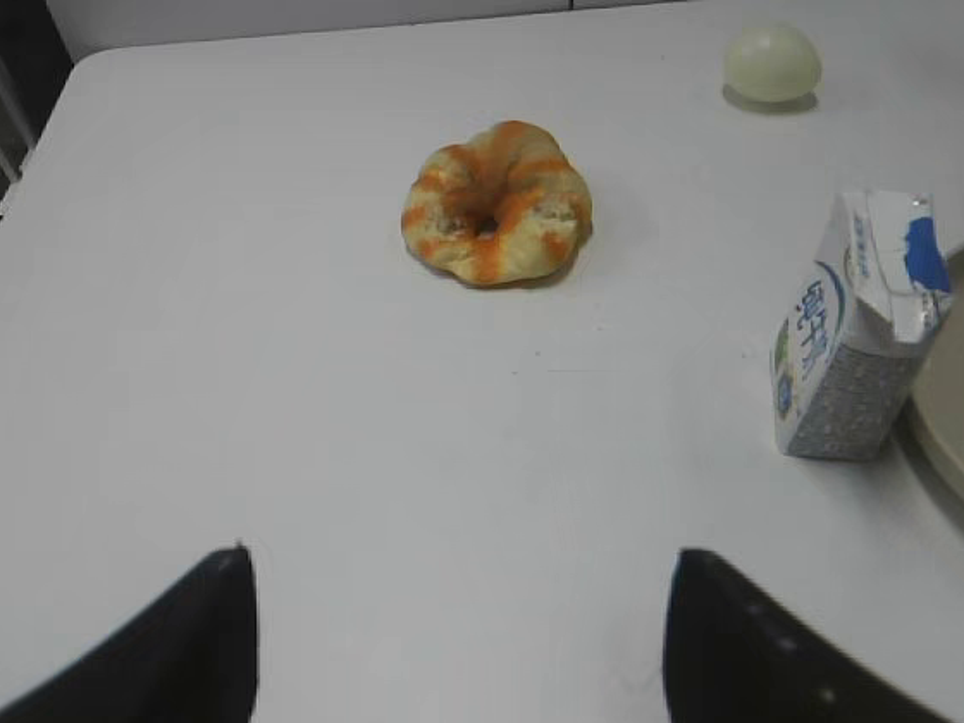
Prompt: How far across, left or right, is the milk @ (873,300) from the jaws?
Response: 0.144 metres to the right to line up with the milk @ (873,300).

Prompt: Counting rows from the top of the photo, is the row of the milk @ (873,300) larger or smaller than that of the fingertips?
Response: The row number is smaller for the milk @ (873,300).

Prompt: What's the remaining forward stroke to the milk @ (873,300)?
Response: 0.184 metres ahead.

